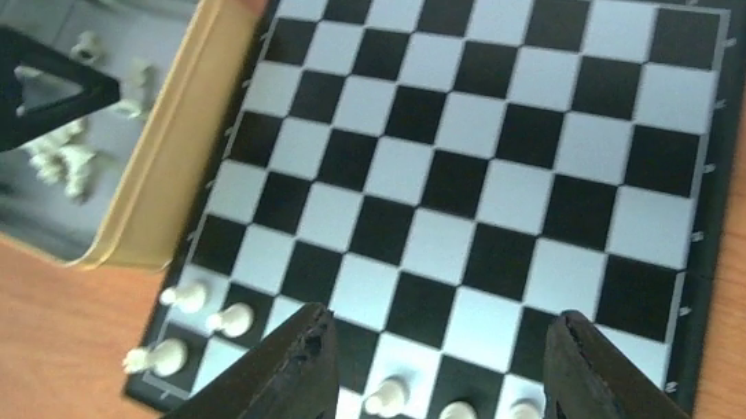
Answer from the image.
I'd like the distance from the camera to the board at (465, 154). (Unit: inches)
Roughly 11.0 in.
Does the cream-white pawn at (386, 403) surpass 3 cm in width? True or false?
False.
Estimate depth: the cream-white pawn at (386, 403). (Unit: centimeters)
Roughly 24.5 cm.
